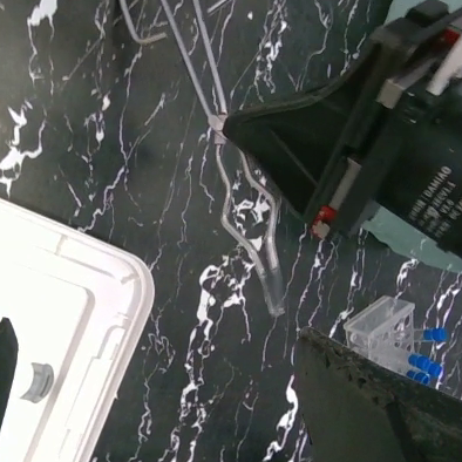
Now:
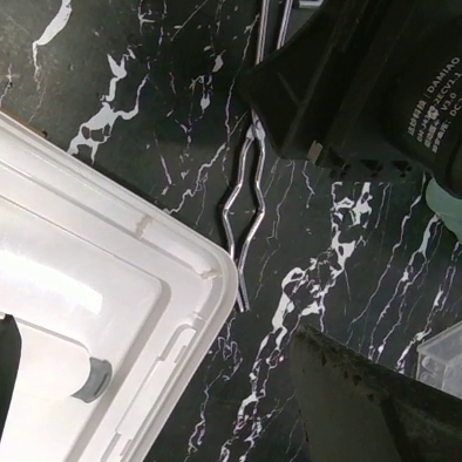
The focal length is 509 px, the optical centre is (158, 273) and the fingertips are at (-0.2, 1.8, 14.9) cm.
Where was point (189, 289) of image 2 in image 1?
[112, 293]
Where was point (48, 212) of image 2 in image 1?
out of view
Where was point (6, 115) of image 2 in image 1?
out of view
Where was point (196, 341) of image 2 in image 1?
[126, 339]
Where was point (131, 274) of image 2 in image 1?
[57, 286]
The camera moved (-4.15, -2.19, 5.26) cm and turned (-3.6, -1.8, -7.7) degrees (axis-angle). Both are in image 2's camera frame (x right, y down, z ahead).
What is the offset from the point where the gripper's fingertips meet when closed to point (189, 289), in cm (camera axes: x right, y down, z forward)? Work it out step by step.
Match in image 1: (112, 293)
Lens distortion: small
Corrected for the turn = (112, 293) rotated by (3.6, 1.8, 7.7) degrees = (128, 256)
Disparity in x = 128 - 189 = -61 px
Pixels from centre = 128 - 158 = -30 px
Depth = (focal length * move right - pixels from centre * move ahead) / disparity = (509 * (-4.15) - (-30) * 5.26) / (-61) = (-2112.35 - (-157.8)) / (-61) = -1954.55 / (-61) = 32.0 cm
Right of the camera = (x - centre x) * depth / focal length = (189 - 158) * 32.0 / 509 = 1.9 cm
Down from the camera = (y - centre y) * depth / focal length = (289 - 273) * 32.0 / 509 = 1.0 cm
Offset = (right, down, depth) - fingertips = (1.9, 1.0, 32.0) - (-0.2, 1.8, 14.9) = (2.1, -0.8, 17.1) cm
Between the fingers? no
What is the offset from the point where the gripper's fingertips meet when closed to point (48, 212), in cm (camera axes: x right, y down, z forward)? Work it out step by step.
Match in image 1: out of view, so can't triangulate
Depth ≈ 26.0 cm
Right of the camera = (x - centre x) * depth / focal length = (48 - 158) * 26.0 / 509 = -5.6 cm
Down from the camera = (y - centre y) * depth / focal length = (212 - 273) * 26.0 / 509 = -3.1 cm
Offset = (right, down, depth) - fingertips = (-5.6, -3.1, 26.0) - (-0.2, 1.8, 14.9) = (-5.4, -4.9, 11.1) cm
Between the fingers? no
